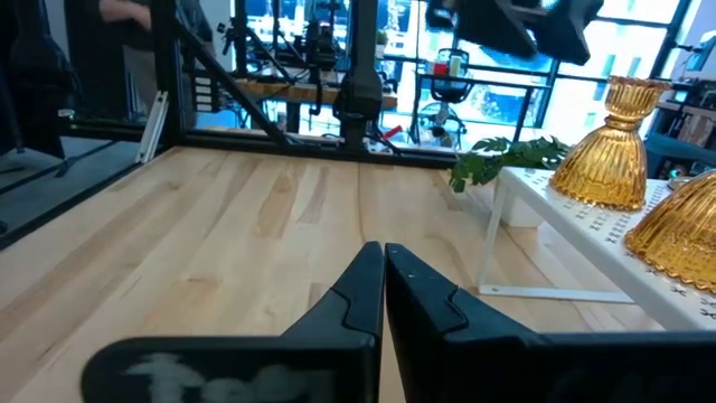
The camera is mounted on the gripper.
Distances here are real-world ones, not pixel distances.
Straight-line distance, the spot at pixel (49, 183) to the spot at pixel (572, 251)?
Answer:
0.760 meters
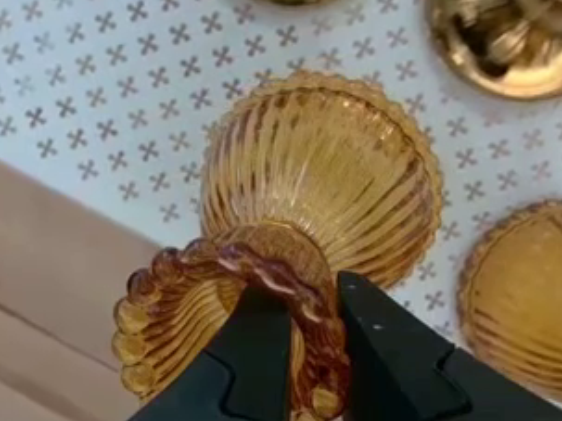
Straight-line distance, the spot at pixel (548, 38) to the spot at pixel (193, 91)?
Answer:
0.113 meters
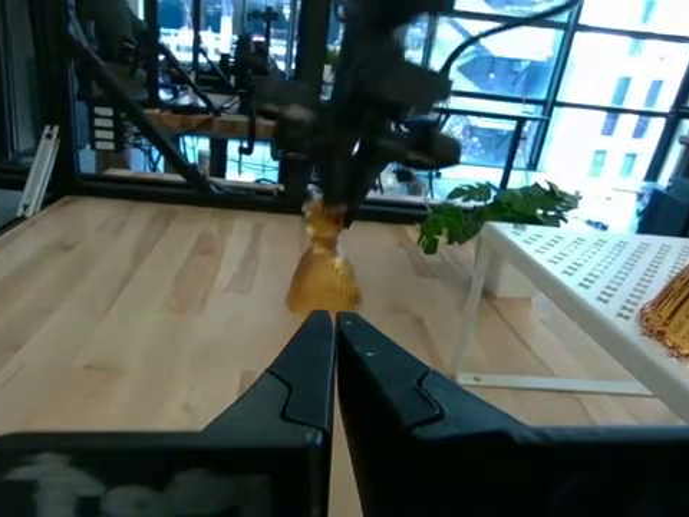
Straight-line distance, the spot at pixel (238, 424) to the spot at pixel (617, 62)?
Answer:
4.370 meters
